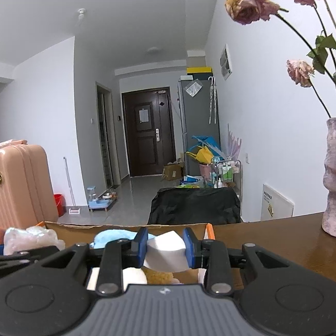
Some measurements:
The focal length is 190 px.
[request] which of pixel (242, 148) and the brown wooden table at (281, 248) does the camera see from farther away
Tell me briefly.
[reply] Depth comparison of pixel (242, 148) and the brown wooden table at (281, 248): the farther is pixel (242, 148).
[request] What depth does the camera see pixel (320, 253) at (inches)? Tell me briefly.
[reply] In camera coordinates, pixel (320, 253) has a depth of 9.5 in.
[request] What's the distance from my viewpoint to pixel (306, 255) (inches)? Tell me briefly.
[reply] In this image, the depth of pixel (306, 255) is roughly 9.8 in.
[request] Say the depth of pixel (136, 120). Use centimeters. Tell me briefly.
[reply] Pixel (136, 120) is at a depth of 459.4 cm.
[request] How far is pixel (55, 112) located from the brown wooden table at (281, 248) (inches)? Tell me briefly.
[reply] The distance of pixel (55, 112) from the brown wooden table at (281, 248) is about 116.7 in.
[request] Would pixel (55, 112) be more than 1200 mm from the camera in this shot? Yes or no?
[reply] Yes
